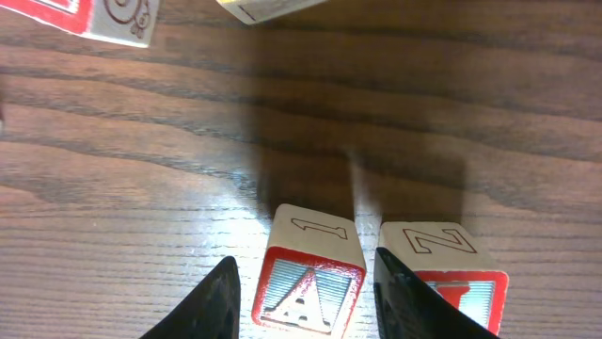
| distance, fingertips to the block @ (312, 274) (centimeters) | 0.9 |
